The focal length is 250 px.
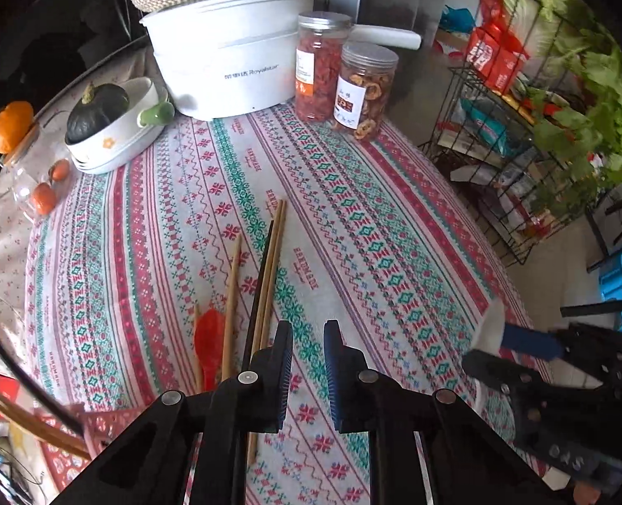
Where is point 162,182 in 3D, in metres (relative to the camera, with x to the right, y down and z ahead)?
(-0.175, -0.085, 0.253)

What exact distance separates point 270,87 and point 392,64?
0.506 feet

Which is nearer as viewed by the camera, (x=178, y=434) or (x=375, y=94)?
(x=178, y=434)

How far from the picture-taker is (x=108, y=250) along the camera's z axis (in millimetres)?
212

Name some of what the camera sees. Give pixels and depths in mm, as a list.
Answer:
- white cooker [235,57]: 211 mm
- wooden chopsticks [272,275]: 210 mm
- red spoon [210,345]: 177 mm

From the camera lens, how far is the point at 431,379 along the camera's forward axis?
0.575ft

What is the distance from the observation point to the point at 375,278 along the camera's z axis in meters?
0.216

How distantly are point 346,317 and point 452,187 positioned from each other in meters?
0.372

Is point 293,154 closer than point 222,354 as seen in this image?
No

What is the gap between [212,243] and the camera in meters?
0.224

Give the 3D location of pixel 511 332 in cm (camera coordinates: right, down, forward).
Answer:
(14.1, 5.4, 12.9)

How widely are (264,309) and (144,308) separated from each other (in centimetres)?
11.5

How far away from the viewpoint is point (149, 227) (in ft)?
0.749

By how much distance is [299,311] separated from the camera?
201mm

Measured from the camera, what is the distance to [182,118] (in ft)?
1.015

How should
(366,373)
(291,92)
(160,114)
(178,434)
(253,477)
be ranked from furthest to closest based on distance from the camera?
1. (291,92)
2. (160,114)
3. (253,477)
4. (366,373)
5. (178,434)

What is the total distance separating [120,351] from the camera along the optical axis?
17.1cm

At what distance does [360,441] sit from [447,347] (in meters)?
0.109
